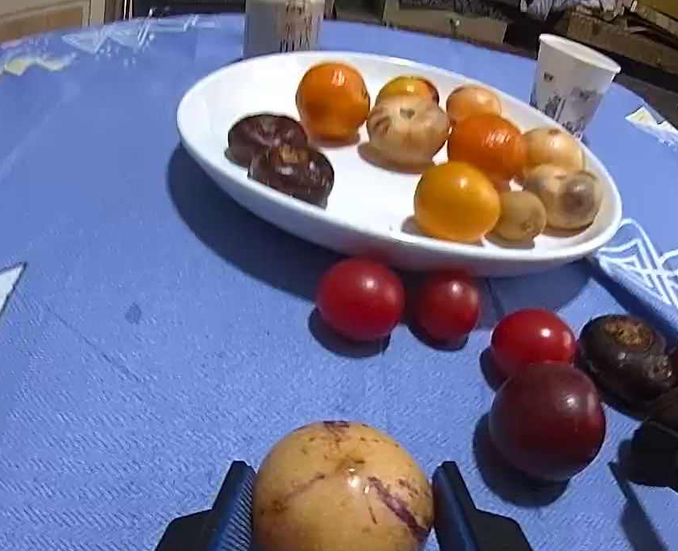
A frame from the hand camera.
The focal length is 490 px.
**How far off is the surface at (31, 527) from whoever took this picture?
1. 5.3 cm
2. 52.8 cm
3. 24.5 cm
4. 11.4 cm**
4. 11.4 cm

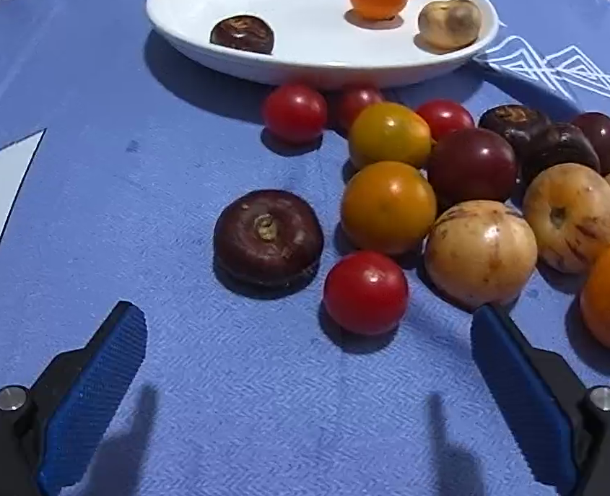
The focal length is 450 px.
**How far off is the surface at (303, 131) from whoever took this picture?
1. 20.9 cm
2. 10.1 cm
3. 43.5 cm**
1. 20.9 cm

